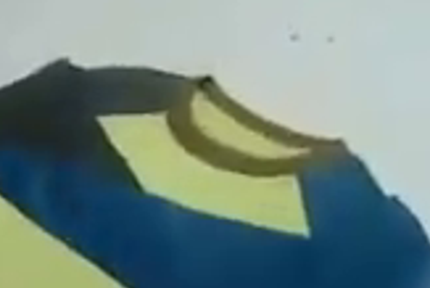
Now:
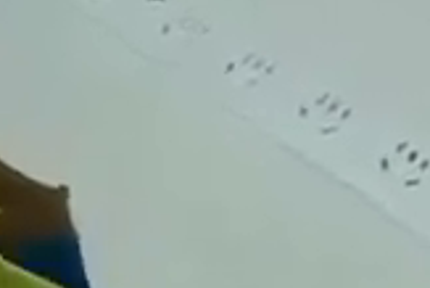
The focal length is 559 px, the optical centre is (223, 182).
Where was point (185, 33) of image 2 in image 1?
[352, 59]
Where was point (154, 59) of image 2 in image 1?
[343, 74]
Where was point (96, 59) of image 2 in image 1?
[313, 76]
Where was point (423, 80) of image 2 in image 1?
out of view
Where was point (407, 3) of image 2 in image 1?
out of view
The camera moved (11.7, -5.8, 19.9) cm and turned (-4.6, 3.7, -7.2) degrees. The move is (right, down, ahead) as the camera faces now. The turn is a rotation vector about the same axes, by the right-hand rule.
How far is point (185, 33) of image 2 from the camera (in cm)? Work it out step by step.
In image 1: (352, 59)
Lens distortion: too large to triangulate
Depth ≈ 27.2 cm
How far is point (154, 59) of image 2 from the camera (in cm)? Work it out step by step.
In image 1: (343, 74)
Lens distortion: too large to triangulate
Depth ≈ 25.3 cm
